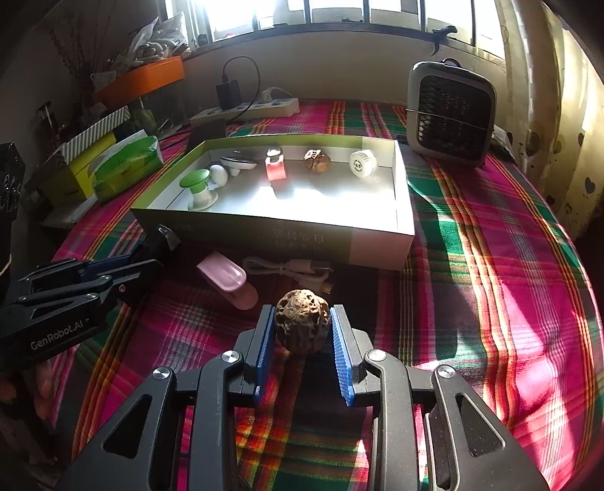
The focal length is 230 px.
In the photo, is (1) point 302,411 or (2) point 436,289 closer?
(1) point 302,411

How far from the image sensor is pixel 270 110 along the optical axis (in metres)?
0.399

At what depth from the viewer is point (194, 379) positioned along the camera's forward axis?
6.8cm

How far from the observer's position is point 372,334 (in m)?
0.126

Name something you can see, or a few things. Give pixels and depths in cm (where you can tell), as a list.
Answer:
- brown wrinkled walnut (302, 320): 10.2 cm
- white cable (286, 269)

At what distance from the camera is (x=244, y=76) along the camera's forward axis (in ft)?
1.566

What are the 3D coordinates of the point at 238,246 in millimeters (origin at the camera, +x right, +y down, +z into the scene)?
(-48, -5, 176)

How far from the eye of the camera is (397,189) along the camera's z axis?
0.189 metres

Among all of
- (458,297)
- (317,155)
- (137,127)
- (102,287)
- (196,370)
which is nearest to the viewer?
(196,370)

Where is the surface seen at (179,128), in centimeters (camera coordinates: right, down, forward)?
(-32.1, -32.9, 48.9)

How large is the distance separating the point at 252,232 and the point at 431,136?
0.807ft

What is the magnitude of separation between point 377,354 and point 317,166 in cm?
19.3

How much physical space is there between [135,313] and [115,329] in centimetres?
2.5

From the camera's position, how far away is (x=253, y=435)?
0.092 meters

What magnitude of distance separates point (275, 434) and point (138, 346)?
0.113 m

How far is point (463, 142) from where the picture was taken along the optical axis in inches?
8.28

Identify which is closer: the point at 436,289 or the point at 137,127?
the point at 436,289

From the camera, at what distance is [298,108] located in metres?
0.435
